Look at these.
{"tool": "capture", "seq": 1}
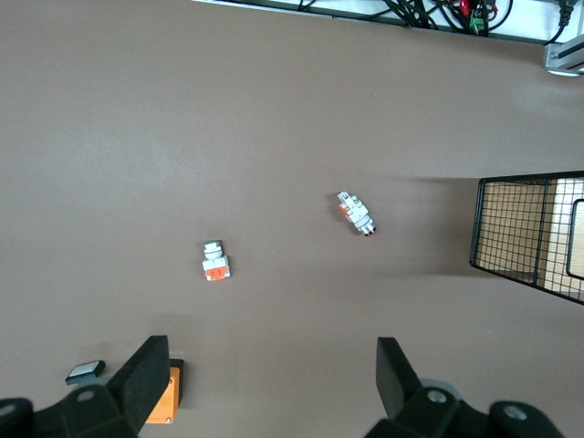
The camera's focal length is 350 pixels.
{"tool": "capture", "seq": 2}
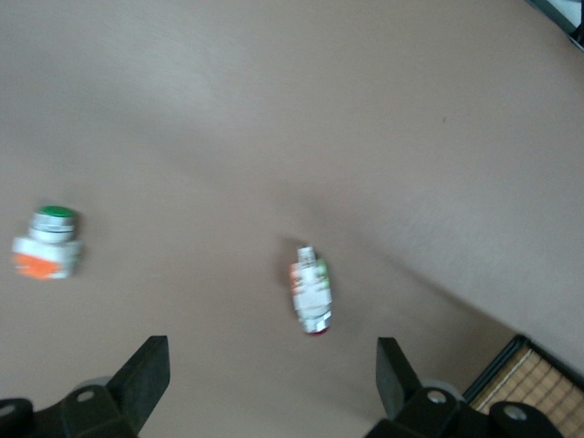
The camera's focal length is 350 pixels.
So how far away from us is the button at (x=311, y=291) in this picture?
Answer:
roughly 0.320 m
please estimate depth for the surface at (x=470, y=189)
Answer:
roughly 0.341 m
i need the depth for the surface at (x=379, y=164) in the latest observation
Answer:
roughly 0.333 m
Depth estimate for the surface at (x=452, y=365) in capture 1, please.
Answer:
roughly 0.646 m
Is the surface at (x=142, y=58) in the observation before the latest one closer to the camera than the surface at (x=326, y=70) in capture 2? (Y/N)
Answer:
N
